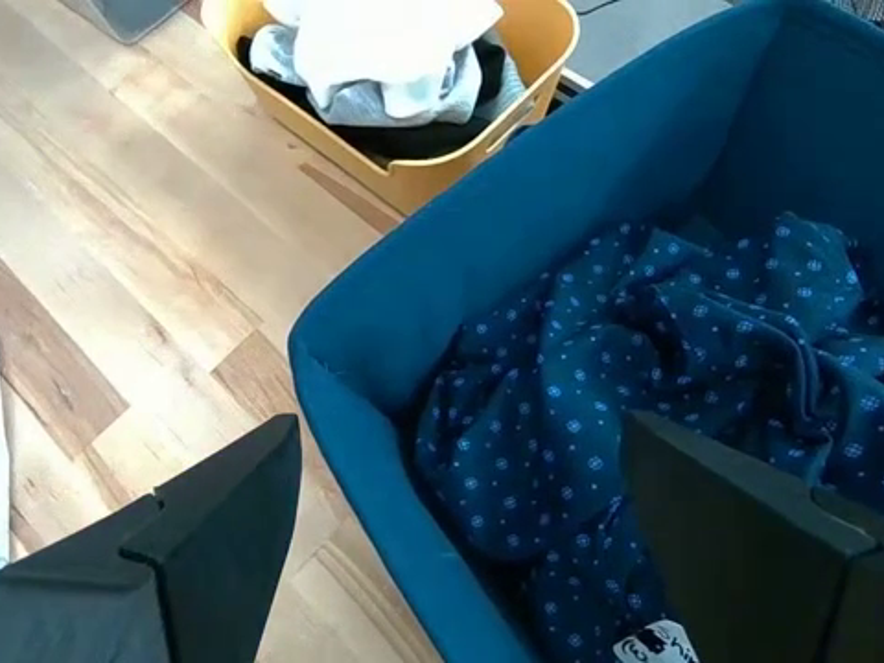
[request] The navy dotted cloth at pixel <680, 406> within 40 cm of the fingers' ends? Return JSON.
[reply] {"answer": true}
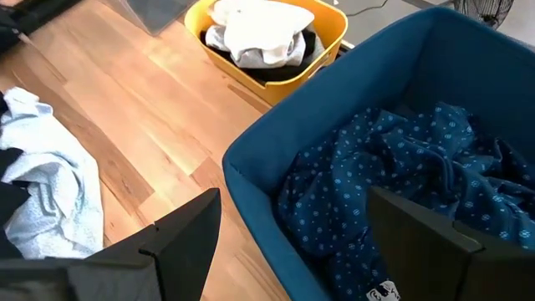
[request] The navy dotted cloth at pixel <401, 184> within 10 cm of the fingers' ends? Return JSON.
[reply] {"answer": false}
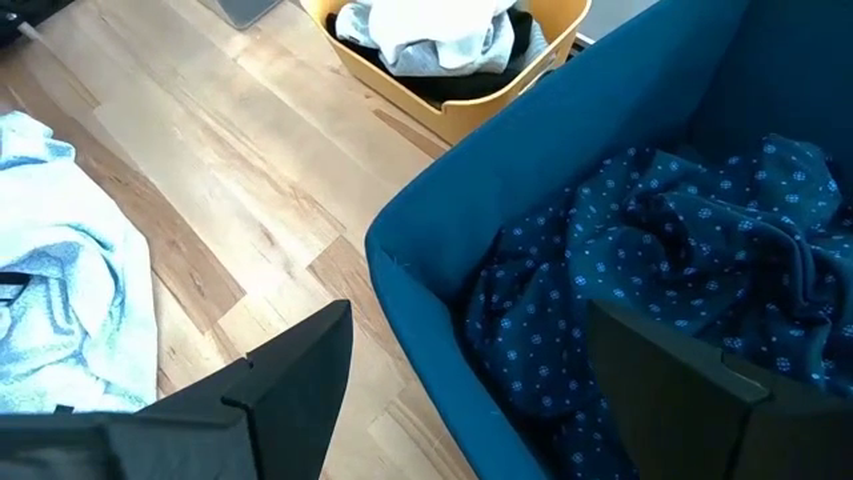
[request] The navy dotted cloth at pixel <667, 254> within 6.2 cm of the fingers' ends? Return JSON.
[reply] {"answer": false}
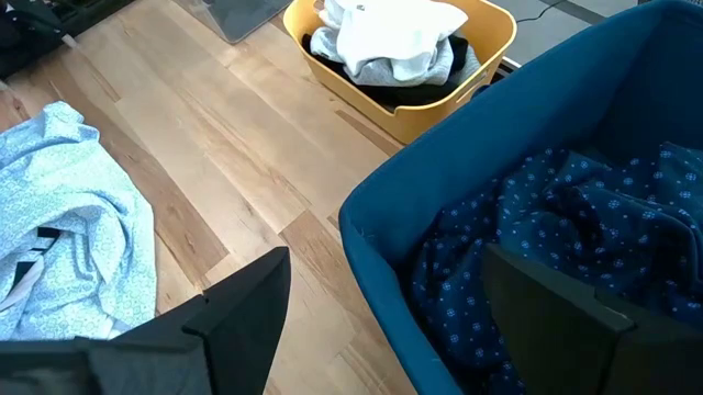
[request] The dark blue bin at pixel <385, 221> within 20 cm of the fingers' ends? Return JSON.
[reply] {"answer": true}
